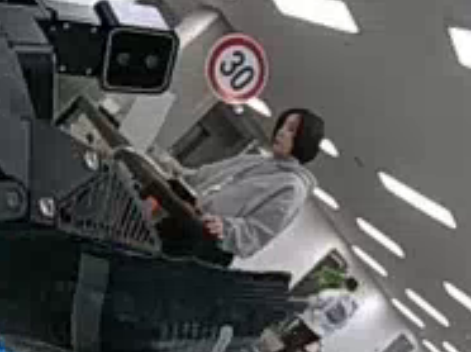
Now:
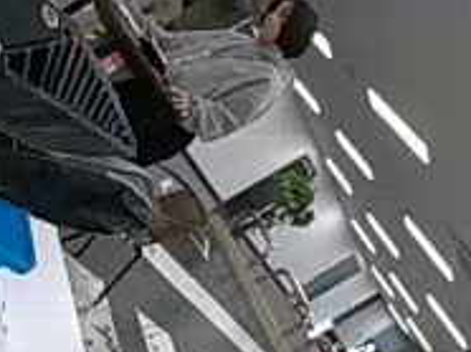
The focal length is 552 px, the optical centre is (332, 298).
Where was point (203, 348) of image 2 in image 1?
out of view
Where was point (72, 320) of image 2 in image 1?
out of view
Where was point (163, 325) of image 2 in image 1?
out of view
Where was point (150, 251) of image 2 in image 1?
out of view
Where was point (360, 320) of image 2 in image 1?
out of view
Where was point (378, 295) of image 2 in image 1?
out of view
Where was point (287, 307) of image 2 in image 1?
out of view
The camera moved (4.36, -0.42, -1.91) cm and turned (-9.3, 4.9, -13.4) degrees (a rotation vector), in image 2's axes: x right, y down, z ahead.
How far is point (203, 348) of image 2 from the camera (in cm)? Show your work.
Match in image 1: out of view, so can't triangulate
Depth ≈ 434.8 cm
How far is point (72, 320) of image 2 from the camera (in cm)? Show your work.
Match in image 1: out of view, so can't triangulate
Depth ≈ 72.6 cm
